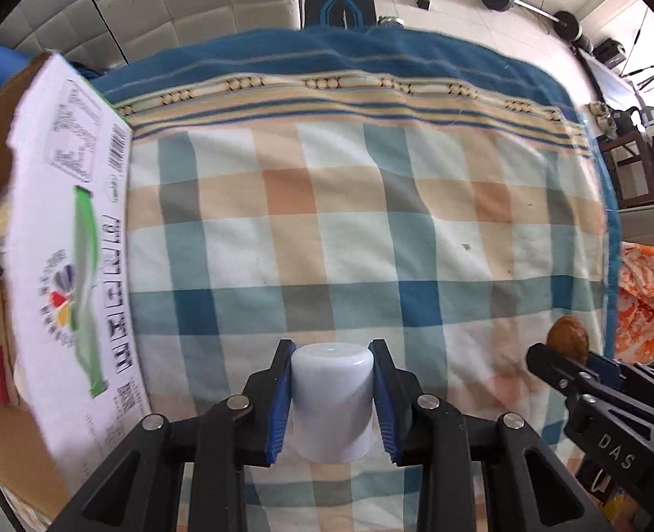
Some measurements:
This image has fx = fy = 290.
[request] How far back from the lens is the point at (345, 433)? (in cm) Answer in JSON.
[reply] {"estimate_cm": 9.9}
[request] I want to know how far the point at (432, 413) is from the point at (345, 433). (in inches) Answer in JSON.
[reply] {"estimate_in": 1.9}
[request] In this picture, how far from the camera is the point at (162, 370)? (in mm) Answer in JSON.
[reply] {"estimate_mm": 162}
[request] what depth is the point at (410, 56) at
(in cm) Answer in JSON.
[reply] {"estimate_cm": 16.5}
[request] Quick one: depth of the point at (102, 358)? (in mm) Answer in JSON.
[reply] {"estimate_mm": 119}
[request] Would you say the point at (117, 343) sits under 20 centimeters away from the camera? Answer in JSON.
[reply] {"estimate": true}
